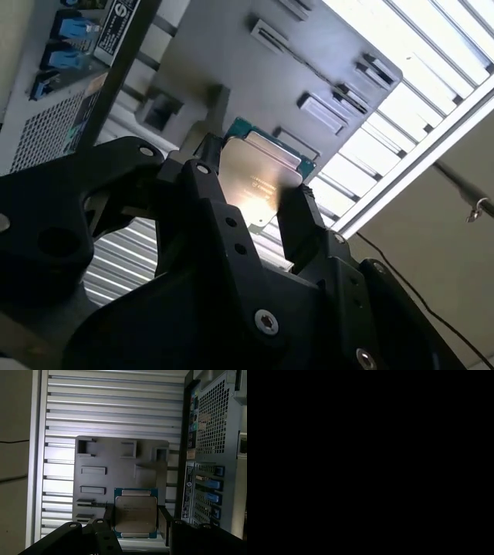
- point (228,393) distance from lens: 215 mm.
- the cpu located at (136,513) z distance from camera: 156 mm.
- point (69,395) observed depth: 356 mm.
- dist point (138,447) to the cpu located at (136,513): 220 mm.
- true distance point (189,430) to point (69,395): 289 mm.
